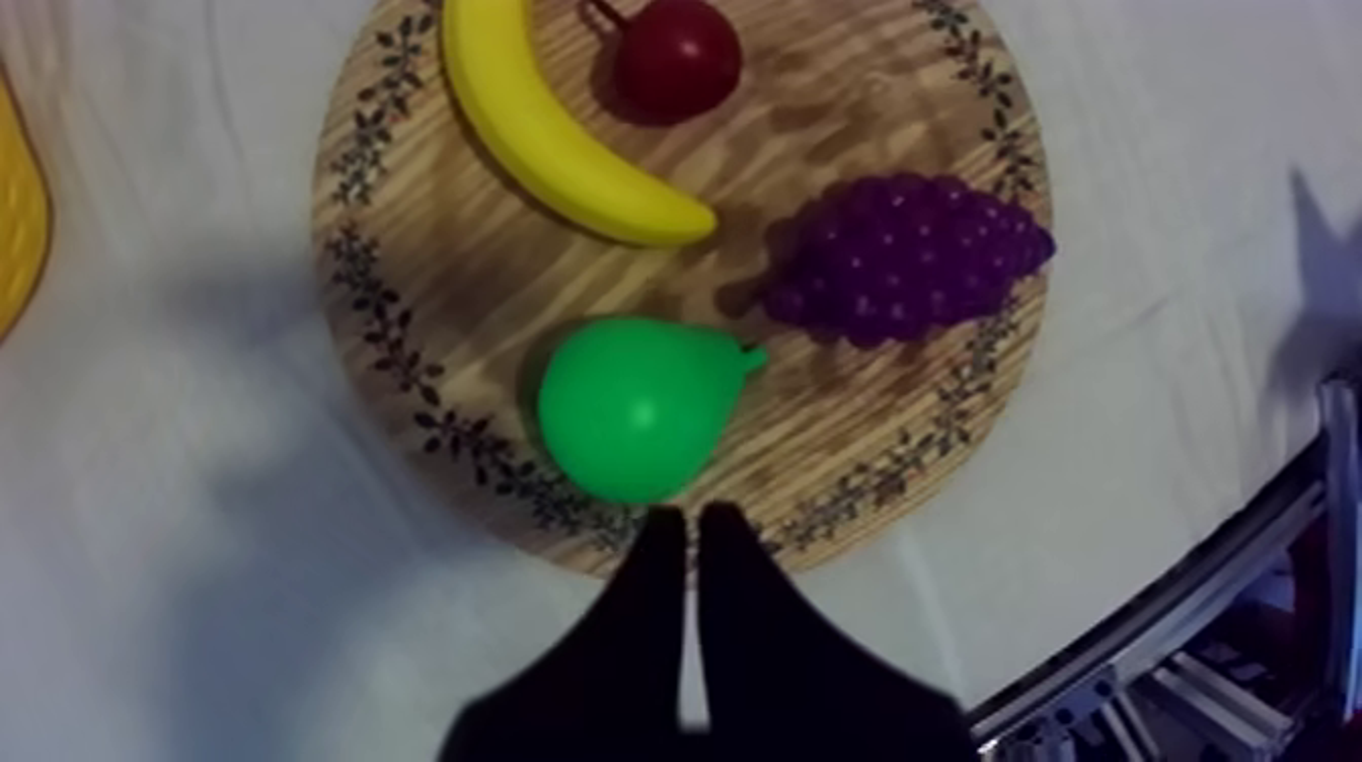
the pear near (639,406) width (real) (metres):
0.070
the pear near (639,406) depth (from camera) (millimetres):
280
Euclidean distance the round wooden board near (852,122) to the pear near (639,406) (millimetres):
169
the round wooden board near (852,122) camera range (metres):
0.340
